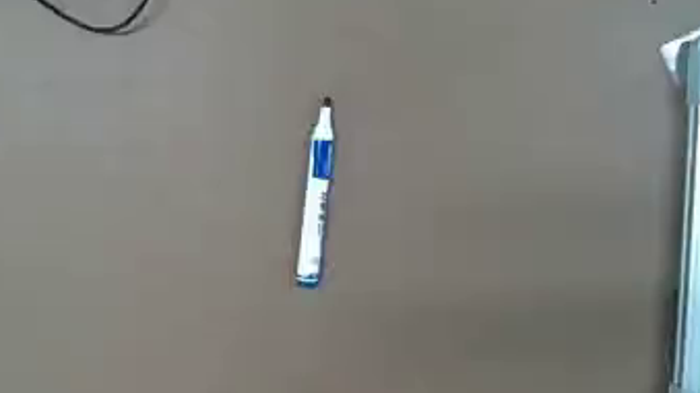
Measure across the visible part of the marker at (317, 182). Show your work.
Real span ≈ 13.8 cm
Edges: (307, 286), (327, 97)
Span in the image = √((327 − 307)² + (286 − 97)²) = 190 px
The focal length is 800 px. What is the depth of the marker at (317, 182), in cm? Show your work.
Depth = focal length × real span / span in the image = 800 × 13.8 / 190 = 58.1 cm
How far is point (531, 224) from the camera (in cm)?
58.3
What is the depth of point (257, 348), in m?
0.602
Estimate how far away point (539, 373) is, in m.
0.594
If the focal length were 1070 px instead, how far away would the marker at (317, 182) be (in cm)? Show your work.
Depth = focal length × real span / span in the image = 1070 × 13.8 / 190 = 77.7 cm
